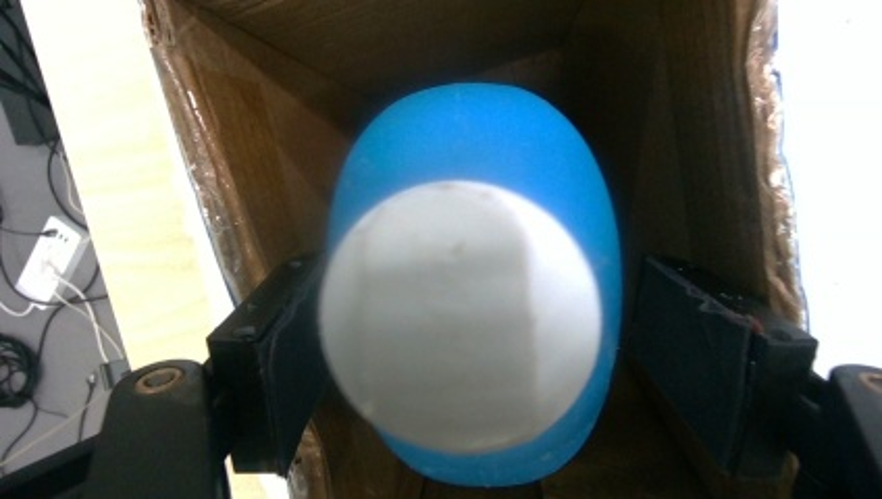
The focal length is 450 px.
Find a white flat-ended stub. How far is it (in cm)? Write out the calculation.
Location: (460, 317)
Opposite edges: (460, 181), (460, 452)
Size in pixels = 452 - 181 = 271 px
Actual size ≈ 4.1 cm
Distance from the camera = focal length * actual size / size in pixels = 450 * 4.1 / 271 = 6.8 cm
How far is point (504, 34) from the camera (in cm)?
16.8
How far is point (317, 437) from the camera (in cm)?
8.5
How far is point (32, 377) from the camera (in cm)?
110.4
